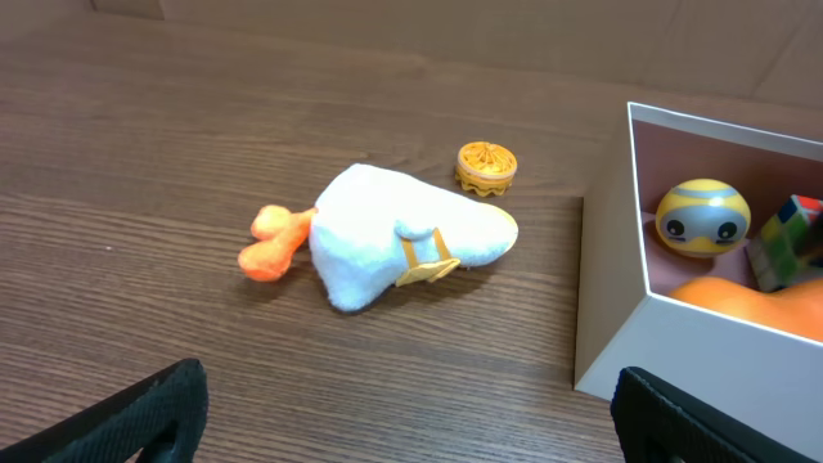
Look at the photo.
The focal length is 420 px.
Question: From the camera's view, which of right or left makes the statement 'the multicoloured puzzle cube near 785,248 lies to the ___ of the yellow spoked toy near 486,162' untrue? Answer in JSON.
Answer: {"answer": "left"}

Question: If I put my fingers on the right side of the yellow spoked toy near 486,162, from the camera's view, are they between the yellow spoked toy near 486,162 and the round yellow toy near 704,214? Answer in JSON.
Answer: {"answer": "yes"}

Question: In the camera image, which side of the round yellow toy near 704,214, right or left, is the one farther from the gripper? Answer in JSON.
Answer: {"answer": "right"}

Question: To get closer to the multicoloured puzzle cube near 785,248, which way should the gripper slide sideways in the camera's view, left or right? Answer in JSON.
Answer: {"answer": "right"}

